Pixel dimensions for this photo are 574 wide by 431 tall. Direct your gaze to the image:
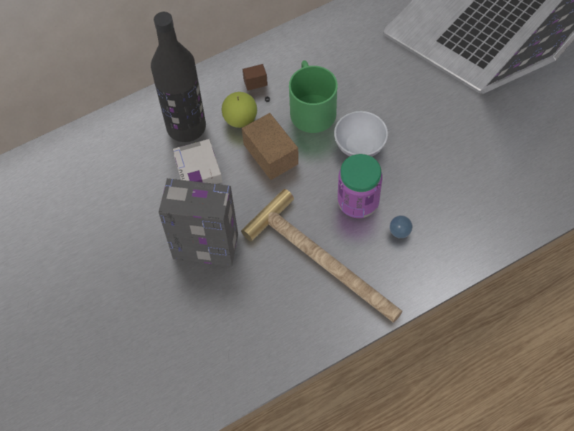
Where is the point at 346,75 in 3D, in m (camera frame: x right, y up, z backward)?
(0.115, 0.273, -1.770)

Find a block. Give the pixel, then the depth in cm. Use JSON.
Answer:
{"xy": [255, 77], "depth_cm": 172.8}

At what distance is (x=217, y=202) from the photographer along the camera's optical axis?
1.44 m

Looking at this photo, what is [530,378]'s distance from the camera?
2.43m

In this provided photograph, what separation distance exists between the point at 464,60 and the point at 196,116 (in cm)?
53.4

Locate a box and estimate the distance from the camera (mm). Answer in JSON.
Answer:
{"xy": [270, 146], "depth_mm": 1628}

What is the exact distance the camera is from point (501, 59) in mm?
1764

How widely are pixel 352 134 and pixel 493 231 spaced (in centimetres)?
31.5

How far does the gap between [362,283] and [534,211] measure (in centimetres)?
34.6

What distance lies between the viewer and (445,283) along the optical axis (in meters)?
1.55

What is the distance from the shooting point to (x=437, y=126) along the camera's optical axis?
5.602ft

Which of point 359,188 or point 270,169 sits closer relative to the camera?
point 359,188

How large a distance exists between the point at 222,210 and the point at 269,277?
0.613 feet

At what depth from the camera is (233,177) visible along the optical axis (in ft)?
5.46

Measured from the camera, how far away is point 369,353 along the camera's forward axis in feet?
8.11

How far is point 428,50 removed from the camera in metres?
1.78

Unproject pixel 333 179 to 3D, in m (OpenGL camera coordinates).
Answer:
(0.084, 0.065, -1.657)

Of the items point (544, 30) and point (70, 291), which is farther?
point (544, 30)
